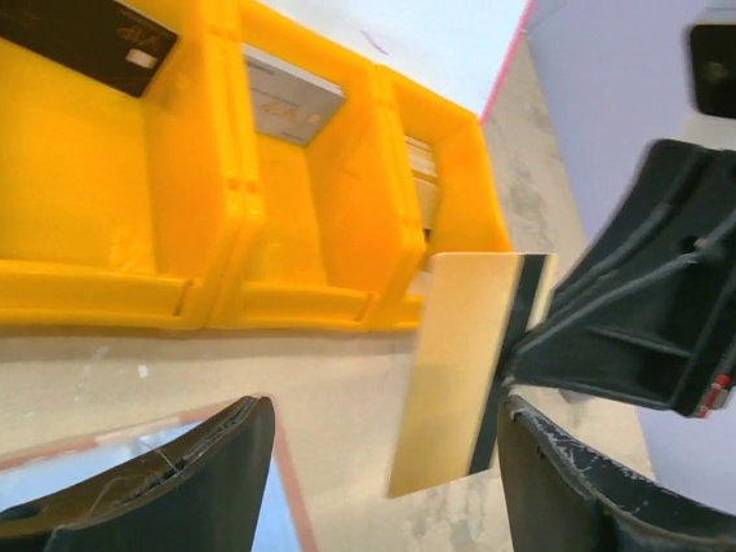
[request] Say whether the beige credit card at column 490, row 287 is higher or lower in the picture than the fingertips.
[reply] higher
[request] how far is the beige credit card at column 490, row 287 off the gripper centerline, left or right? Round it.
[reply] 3 centimetres to the right
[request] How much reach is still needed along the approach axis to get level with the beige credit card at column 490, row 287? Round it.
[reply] 4 centimetres
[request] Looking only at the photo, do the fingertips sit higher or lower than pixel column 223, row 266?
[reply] lower
